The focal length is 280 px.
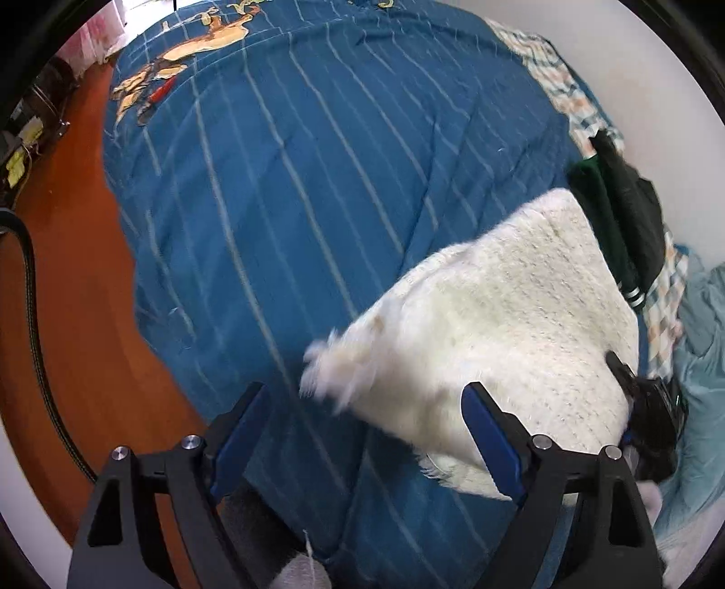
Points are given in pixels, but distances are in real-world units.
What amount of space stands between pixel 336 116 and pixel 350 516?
340 millimetres

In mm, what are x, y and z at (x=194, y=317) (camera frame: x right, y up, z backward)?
(-117, -6, -168)

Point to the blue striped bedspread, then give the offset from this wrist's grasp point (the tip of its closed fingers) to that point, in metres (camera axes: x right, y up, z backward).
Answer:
(294, 190), offset (-0.050, 0.122, -0.056)

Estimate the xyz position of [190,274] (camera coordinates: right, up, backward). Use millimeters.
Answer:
(-122, 24, -169)

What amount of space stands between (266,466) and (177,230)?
0.187m

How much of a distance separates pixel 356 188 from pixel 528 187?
237mm

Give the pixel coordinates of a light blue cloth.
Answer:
[698,344]

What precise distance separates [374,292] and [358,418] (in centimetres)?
8.8

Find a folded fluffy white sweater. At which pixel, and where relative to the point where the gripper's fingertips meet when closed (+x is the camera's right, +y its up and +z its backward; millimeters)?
(508,335), offset (97, 17, -34)

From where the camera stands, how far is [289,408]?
17.0cm

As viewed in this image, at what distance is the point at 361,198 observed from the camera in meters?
0.203

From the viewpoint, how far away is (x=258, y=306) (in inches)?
6.69

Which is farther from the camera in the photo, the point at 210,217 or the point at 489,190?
the point at 489,190

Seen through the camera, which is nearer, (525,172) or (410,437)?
(410,437)

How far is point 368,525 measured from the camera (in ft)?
0.548

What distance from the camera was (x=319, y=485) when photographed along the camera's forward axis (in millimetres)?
170

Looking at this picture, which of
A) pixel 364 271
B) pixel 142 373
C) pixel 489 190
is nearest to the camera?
pixel 364 271

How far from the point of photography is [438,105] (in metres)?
0.266

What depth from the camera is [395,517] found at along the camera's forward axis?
6.75 inches

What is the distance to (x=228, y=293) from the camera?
169 mm

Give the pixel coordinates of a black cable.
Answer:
(31,289)
